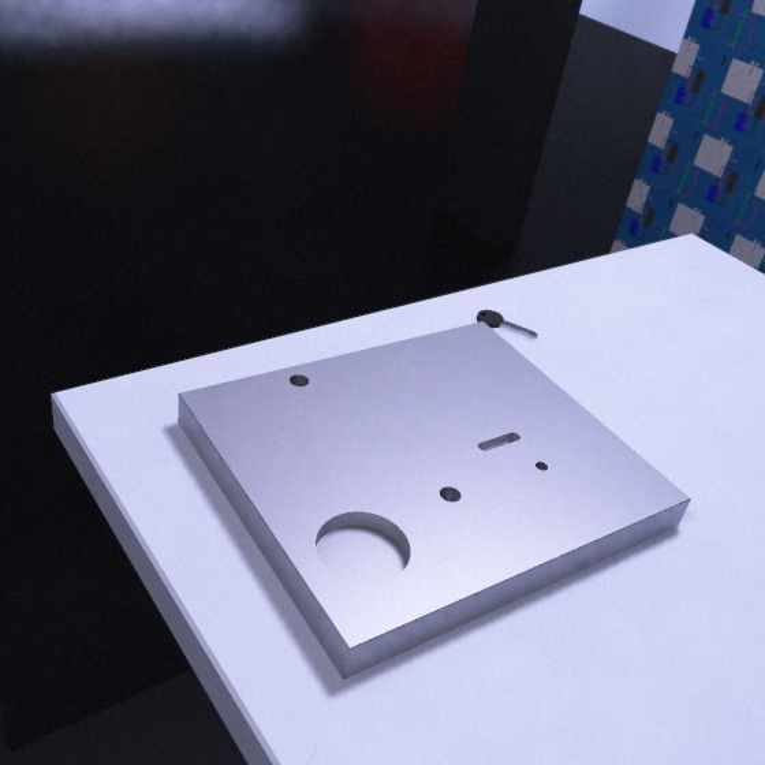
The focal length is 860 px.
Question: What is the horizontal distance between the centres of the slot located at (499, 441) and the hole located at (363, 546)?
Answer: approximately 4.5 inches

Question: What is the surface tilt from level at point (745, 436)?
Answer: approximately 0°

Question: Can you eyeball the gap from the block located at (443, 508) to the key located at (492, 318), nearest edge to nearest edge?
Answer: approximately 1.1 inches

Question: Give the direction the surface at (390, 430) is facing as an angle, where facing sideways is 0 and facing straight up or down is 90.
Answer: approximately 90°

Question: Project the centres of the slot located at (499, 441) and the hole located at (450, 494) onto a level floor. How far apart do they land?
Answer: approximately 2.2 inches

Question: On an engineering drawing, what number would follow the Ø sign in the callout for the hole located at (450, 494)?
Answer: approximately 0.4 inches

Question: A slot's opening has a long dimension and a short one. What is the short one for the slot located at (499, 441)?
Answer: approximately 0.3 inches

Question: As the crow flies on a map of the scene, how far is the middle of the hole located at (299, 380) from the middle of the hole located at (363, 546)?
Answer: approximately 5.0 inches

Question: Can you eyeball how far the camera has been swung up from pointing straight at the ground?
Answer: approximately 54°

